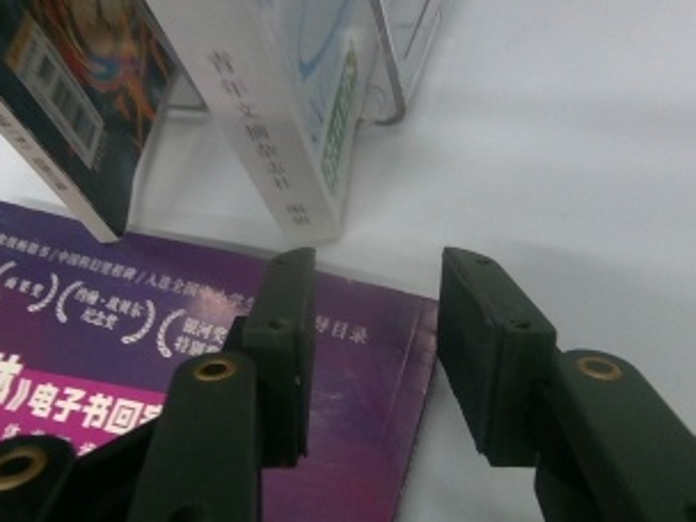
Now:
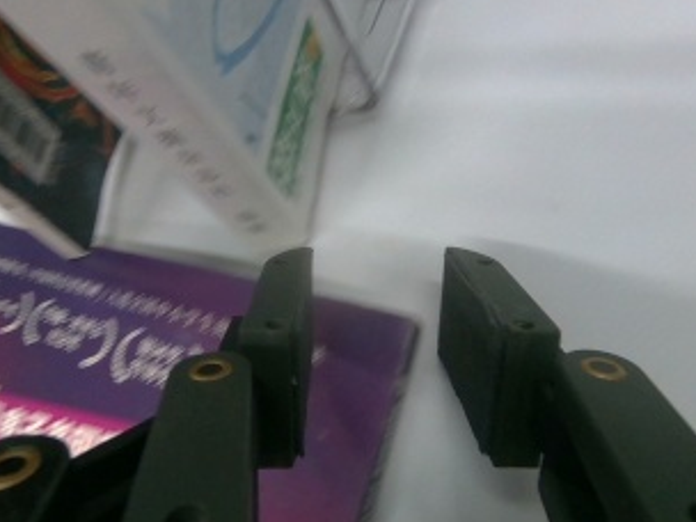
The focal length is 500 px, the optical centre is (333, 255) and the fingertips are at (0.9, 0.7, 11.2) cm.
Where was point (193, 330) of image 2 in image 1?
[239, 311]
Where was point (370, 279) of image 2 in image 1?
[399, 270]
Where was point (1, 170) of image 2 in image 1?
[61, 152]
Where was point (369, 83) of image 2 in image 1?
[401, 99]
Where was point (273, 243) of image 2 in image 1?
[313, 235]
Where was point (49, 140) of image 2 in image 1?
[96, 128]
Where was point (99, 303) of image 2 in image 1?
[139, 284]
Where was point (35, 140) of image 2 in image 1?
[87, 127]
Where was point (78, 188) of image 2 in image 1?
[116, 176]
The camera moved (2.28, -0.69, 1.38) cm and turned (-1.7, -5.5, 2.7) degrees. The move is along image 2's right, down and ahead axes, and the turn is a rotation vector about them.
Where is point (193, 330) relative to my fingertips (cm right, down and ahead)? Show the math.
Match in image 1: (239, 311)
Lens distortion: small
With the camera's turn undone = (239, 311) rotated by (1.7, 5.5, -2.7) degrees = (290, 299)
Shift in x = 290 - 193 = 97 px
Pixels from centre = 290 - 333 = -43 px
Depth = (focal length * move right - pixels from centre * move ahead) / shift = (500 * 2.28 - (-43) * 1.38) / 97 = (1140 - (-59.34)) / 97 = 1199.34 / 97 = 12.4 cm
Right of the camera = (x - centre x) * depth / focal length = (193 - 333) * 12.4 / 500 = -3.5 cm
Down from the camera = (y - centre y) * depth / focal length = (330 - 255) * 12.4 / 500 = 1.9 cm
Offset = (right, down, depth) - fingertips = (-3.5, 1.9, 12.4) - (0.9, 0.7, 11.2) = (-4.4, 1.2, 1.2) cm
If I closed now, would that point be between the fingertips? maybe
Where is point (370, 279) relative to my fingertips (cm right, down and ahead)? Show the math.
Match in image 1: (399, 270)
Lens distortion: small
With the camera's turn undone = (399, 270) rotated by (1.7, 5.5, -2.7) degrees = (449, 251)
Shift in x = 449 - 370 = 79 px
Pixels from centre = 449 - 333 = 116 px
Depth = (focal length * move right - pixels from centre * move ahead) / shift = (500 * 2.28 - 116 * 1.38) / 79 = (1140 - 160.08) / 79 = 979.92 / 79 = 12.4 cm
Right of the camera = (x - centre x) * depth / focal length = (370 - 333) * 12.4 / 500 = 0.9 cm
Down from the camera = (y - centre y) * depth / focal length = (279 - 255) * 12.4 / 500 = 0.6 cm
Offset = (right, down, depth) - fingertips = (0.9, 0.6, 12.4) - (0.9, 0.7, 11.2) = (0.0, -0.1, 1.2) cm
If I closed now, would that point be between the fingertips? maybe
